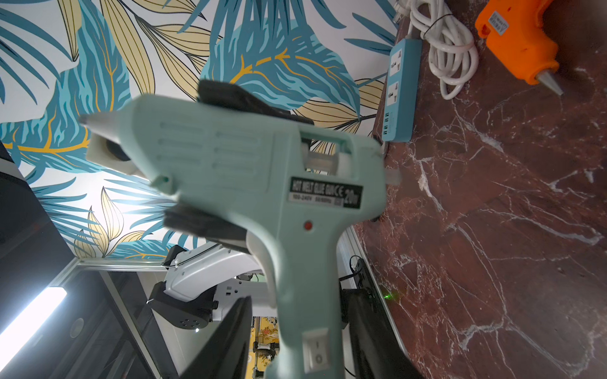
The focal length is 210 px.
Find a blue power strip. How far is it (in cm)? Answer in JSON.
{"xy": [405, 54], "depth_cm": 35.7}
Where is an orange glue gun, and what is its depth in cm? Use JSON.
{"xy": [509, 21], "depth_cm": 20.3}
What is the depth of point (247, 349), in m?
0.088
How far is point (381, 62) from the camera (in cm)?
53.3
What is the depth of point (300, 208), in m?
0.079
